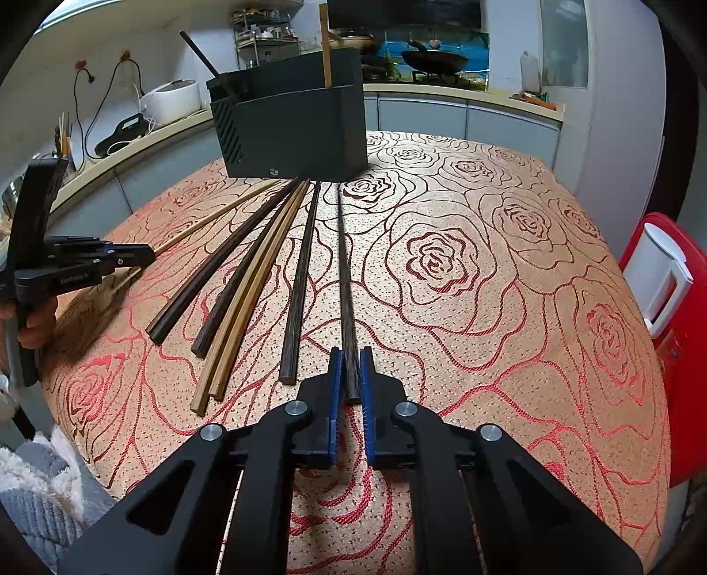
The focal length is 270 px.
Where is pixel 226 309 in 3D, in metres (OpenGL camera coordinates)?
(-0.080, -0.013, -0.163)

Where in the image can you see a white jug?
(663, 274)

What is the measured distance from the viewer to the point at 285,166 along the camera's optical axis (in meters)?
0.312

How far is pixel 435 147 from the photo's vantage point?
15.91 inches

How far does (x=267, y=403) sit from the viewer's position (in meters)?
0.117

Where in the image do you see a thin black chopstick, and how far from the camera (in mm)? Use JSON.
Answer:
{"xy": [343, 274], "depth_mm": 180}

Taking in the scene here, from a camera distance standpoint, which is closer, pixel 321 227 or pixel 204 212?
pixel 321 227

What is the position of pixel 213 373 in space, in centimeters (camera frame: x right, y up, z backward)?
(-7.3, -4.4, -12.7)

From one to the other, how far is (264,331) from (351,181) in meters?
0.219

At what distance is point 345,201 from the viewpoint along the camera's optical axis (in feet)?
0.850

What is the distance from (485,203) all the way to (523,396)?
20.7 cm

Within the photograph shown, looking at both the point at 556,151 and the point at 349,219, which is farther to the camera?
the point at 556,151

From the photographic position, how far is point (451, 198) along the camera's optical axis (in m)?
0.255

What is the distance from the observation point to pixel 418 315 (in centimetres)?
15.0

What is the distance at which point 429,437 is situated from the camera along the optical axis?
0.217 ft

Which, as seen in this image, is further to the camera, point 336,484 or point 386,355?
point 386,355

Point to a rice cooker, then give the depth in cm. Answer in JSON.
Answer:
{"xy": [170, 100], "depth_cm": 74.2}

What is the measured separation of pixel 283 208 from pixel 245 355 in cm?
15.9

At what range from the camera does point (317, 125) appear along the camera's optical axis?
256mm

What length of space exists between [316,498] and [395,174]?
0.326 meters
